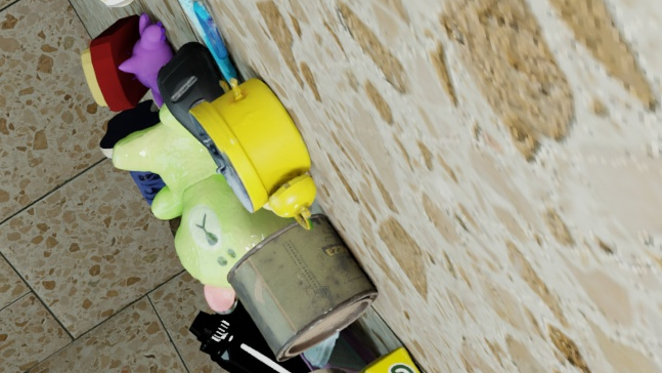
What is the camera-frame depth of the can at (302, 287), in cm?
70.2
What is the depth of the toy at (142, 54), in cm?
101.3
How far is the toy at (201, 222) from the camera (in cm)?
86.3
